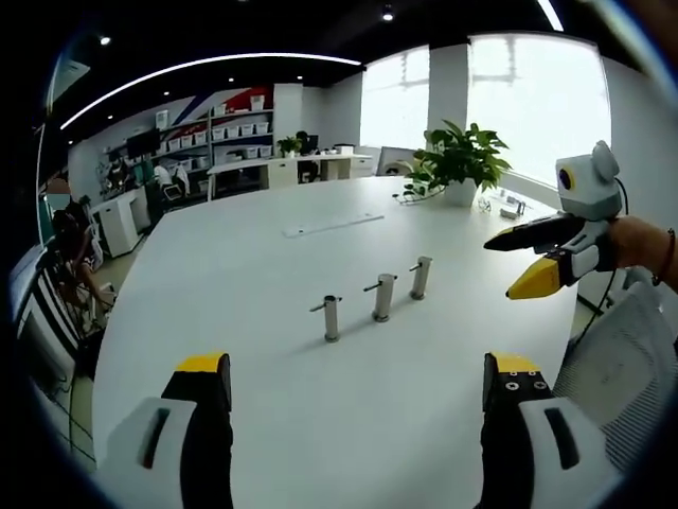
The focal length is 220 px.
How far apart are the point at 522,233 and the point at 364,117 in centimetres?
456.9

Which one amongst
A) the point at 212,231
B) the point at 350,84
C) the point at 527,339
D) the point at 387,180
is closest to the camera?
the point at 527,339

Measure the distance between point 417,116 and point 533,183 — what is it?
200.4cm

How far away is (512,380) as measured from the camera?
0.065 metres

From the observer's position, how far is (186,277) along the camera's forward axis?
0.354m

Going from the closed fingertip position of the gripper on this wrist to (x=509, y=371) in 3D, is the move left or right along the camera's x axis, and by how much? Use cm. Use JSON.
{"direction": "right", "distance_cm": 6.5}

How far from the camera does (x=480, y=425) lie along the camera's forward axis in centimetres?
15.1

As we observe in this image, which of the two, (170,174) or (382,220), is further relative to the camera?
(170,174)

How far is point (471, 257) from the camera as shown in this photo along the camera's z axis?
46.0 cm

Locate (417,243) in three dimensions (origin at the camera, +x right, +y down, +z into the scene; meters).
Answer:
(0.154, -0.036, 0.510)

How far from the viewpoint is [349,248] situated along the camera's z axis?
47.5 centimetres

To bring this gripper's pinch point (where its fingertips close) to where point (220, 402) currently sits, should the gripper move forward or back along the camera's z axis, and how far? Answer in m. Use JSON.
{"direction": "back", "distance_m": 0.051}

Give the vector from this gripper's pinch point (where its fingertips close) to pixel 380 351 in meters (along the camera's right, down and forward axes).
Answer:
(0.030, 0.051, 0.133)

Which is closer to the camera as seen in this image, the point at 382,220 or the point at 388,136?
the point at 382,220

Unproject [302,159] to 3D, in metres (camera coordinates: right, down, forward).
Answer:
(-0.720, -1.431, 2.967)

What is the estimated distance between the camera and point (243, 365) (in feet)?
0.706

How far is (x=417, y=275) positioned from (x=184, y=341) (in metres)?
0.350

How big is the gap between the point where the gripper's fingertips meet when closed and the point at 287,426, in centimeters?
12.5

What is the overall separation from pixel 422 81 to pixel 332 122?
2.837 meters

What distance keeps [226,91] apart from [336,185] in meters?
5.213

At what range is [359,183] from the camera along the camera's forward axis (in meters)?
1.118

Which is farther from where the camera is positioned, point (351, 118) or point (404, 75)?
point (351, 118)

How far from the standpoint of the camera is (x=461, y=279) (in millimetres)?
383

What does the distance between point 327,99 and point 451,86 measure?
3.748 meters

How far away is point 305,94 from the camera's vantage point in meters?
4.450

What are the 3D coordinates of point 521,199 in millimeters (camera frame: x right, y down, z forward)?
(1248, -432, 1264)

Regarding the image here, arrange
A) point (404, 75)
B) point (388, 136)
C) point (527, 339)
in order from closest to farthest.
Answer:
1. point (527, 339)
2. point (404, 75)
3. point (388, 136)
